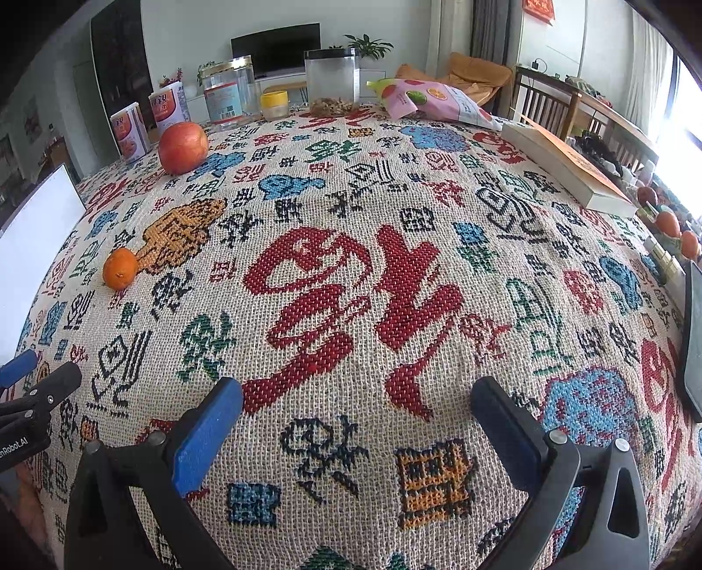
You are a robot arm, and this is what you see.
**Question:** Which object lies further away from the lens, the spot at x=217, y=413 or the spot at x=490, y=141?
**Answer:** The spot at x=490, y=141

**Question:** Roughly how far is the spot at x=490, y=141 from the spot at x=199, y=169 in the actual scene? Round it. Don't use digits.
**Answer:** Thirty-nine centimetres

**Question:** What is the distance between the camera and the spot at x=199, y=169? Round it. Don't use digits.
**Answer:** Twenty-six centimetres

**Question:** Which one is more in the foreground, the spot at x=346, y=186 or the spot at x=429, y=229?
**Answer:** The spot at x=429, y=229

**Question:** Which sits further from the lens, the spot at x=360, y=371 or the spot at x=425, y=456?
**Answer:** The spot at x=360, y=371

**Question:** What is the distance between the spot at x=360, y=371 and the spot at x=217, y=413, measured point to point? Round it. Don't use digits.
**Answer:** Six centimetres

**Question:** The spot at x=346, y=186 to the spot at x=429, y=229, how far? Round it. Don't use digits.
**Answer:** Eight centimetres

